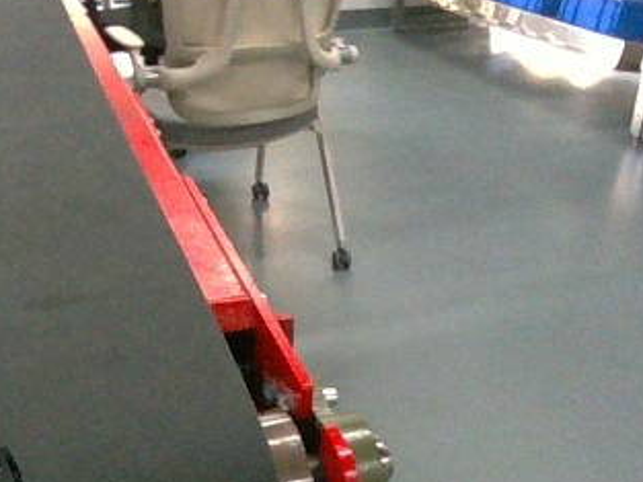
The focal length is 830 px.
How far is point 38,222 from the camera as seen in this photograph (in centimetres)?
66.5

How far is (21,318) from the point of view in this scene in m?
0.532

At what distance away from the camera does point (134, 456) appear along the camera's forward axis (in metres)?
0.425

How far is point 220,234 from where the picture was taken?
666 millimetres

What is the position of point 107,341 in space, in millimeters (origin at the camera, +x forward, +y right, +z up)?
(514, -136, -64)

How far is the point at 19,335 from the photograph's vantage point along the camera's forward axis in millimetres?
514

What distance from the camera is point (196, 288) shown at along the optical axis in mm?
580

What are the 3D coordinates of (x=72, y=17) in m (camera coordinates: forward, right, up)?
(1.309, -0.394, 0.354)

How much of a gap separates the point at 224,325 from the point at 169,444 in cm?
13.6

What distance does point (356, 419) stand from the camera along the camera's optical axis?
463mm

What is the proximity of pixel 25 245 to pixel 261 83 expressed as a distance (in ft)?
4.442

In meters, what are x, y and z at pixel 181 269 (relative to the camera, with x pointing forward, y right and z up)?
(0.600, -0.103, -0.022)

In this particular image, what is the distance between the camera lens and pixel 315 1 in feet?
6.121

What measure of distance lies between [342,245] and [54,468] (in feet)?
6.059

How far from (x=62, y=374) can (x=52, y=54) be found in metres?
0.743

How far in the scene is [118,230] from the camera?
65.8cm

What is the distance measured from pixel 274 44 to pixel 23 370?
1.483 metres
